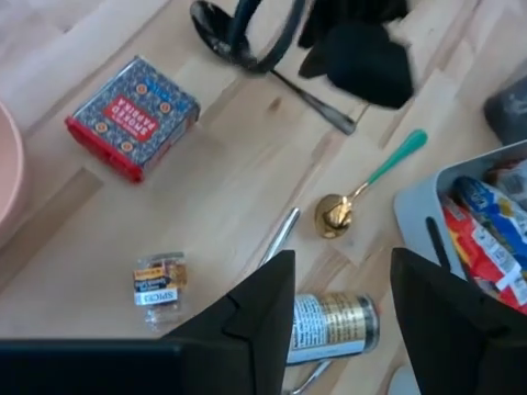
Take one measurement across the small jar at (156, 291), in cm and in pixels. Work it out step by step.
Physical size ≈ 3.5 cm
Edge pixels: (136, 293), (184, 290)
Size in the image = √((184 - 136)² + (293 - 290)²) = 48 px
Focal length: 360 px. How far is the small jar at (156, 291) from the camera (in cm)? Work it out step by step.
Distance = focal length · physical size / size in the image = 360 · 3.5 / 48 = 26.2 cm
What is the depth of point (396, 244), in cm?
40.0
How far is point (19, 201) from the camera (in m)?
0.23
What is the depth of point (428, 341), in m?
0.08
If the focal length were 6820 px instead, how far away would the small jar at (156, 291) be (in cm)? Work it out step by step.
Distance = focal length · physical size / size in the image = 6820 · 3.5 / 48 = 497.3 cm
